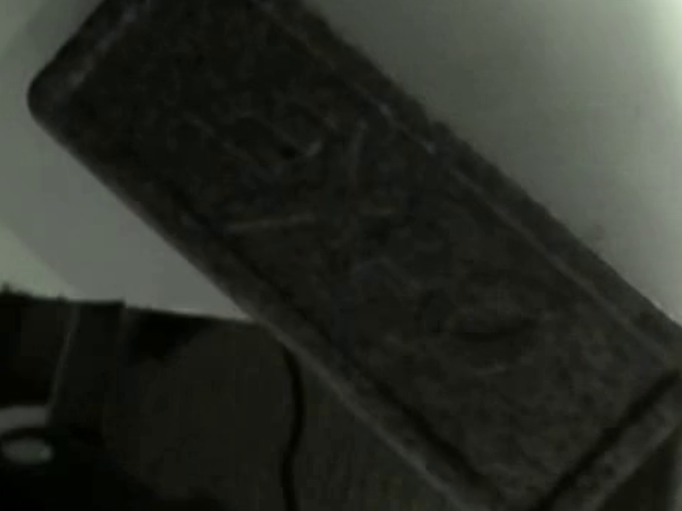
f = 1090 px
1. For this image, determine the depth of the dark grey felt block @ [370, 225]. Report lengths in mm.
Somewhere near 187 millimeters.
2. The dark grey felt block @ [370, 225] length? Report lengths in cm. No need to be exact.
Maybe 12 centimeters.
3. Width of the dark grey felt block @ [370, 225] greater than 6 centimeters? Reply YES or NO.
NO.
